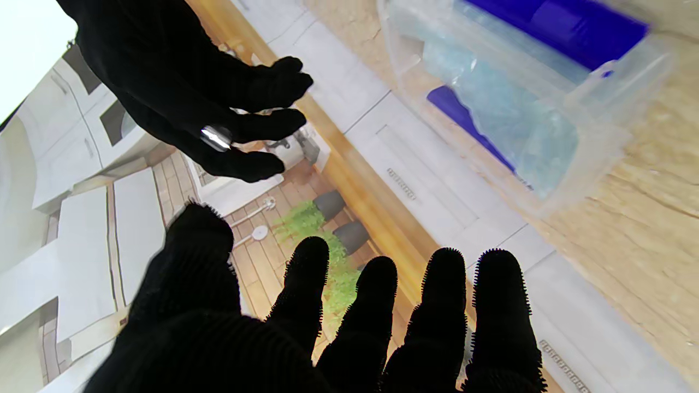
The range from the camera to point (x=315, y=91) is 67.9 centimetres.
Looking at point (x=538, y=286) and point (x=60, y=196), the camera sits closer to point (x=538, y=286).
In the depth comparison of point (x=639, y=191) and point (x=230, y=121), the closer one is point (x=230, y=121).
In this image, the depth of point (x=518, y=140) is roughly 23.3 centimetres.
The actual distance between point (x=355, y=68) and point (x=230, y=121) is close to 54.8 centimetres.
